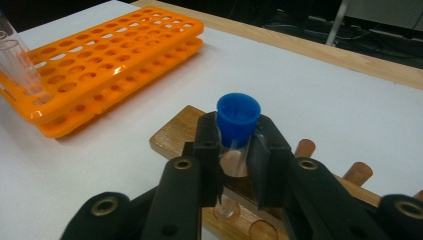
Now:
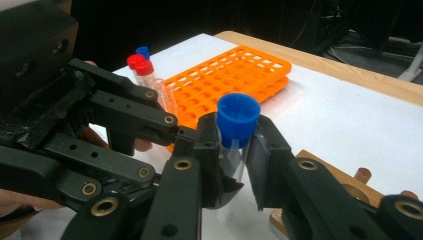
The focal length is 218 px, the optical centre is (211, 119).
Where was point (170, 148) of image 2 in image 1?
[44, 131]
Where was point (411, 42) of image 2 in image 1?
[327, 21]
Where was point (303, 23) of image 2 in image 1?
[234, 0]
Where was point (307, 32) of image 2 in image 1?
[239, 9]
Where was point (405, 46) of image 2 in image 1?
[322, 24]
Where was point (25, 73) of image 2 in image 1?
out of view
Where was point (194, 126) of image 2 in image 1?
[72, 98]
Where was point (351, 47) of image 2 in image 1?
[280, 25]
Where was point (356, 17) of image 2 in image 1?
out of view
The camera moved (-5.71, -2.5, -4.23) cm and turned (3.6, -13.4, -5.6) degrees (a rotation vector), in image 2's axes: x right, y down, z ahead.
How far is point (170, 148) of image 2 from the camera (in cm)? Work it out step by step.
Match in image 1: (44, 131)
Lens distortion: small
Corrected for the turn = (44, 131) rotated by (-3.6, 13.4, 5.6) degrees = (112, 130)
Parallax in x = 112 - 170 = -58 px
Pixels from centre = 112 - 211 = -99 px
Depth = (focal length * move right - pixels from centre * move ahead) / parallax = (218 * (-5.71) - (-99) * (-4.23)) / (-58) = (-1244.78 - 418.77) / (-58) = -1663.55 / (-58) = 28.7 cm
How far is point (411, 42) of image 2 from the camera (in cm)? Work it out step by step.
Match in image 1: (327, 21)
Lens distortion: small
Corrected for the turn = (327, 21) rotated by (-3.6, 13.4, 5.6) degrees = (409, 37)
Parallax in y = 37 - 42 = -5 px, too small to triangulate
Depth ~ 167.1 cm
